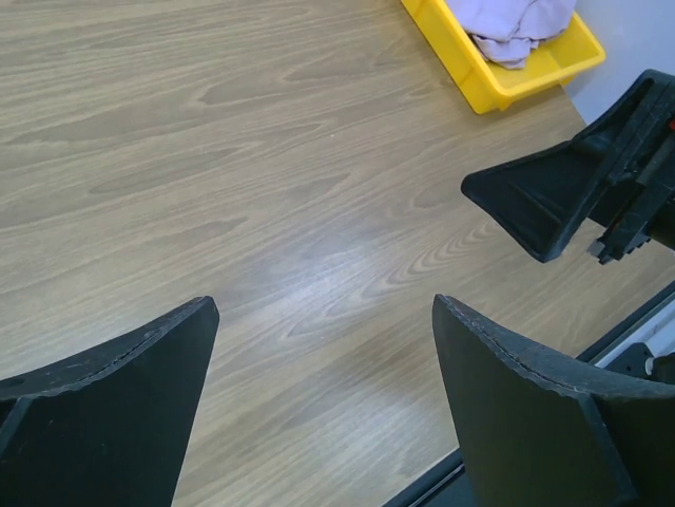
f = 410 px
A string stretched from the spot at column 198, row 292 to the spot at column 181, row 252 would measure 0.043 metres.
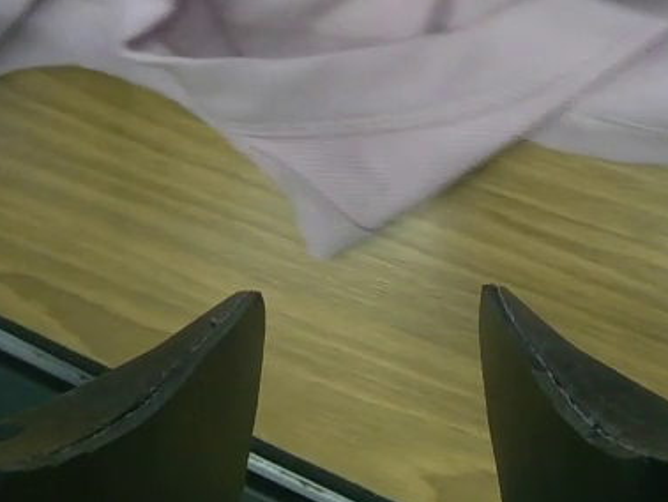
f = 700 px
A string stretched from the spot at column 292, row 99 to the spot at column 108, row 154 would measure 0.091 metres.
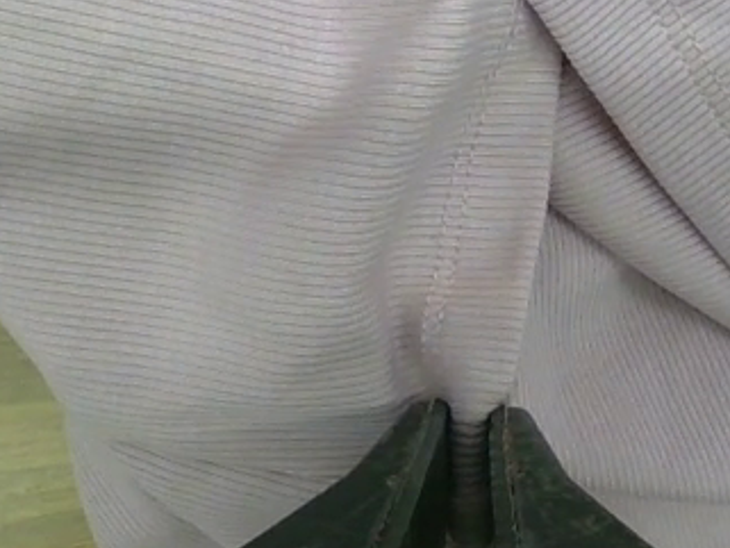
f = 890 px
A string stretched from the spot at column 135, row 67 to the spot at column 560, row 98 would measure 0.068 metres.
